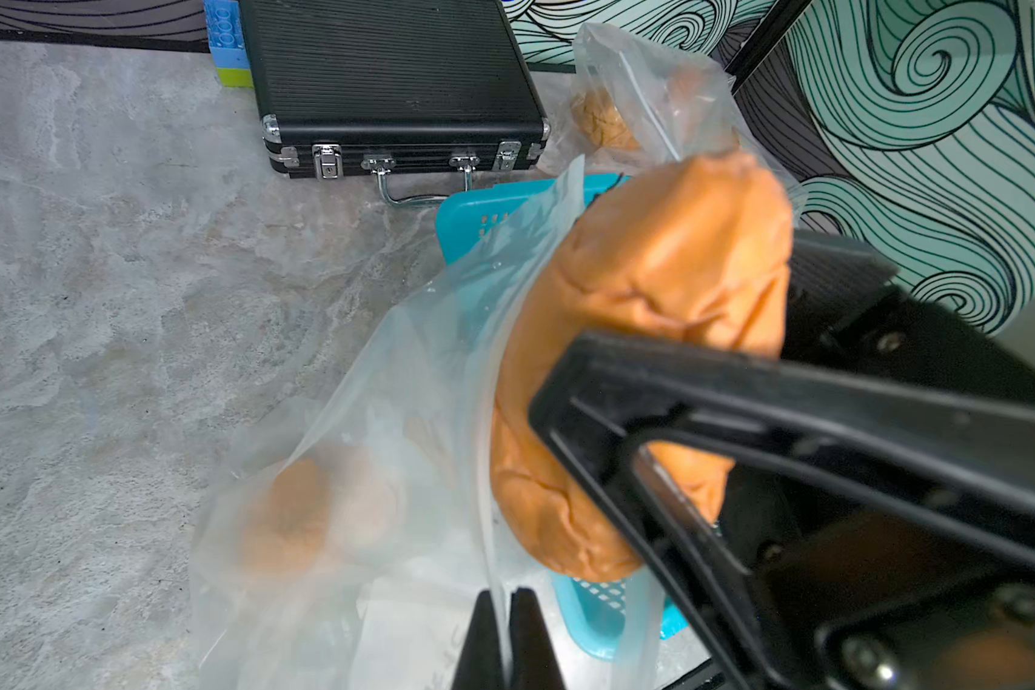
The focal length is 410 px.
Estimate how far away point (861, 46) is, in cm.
57.4
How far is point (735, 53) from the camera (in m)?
0.695
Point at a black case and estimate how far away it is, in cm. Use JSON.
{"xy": [398, 79], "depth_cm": 42.0}
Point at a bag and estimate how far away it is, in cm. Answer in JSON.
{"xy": [321, 647], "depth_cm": 31.8}
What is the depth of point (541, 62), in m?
0.600
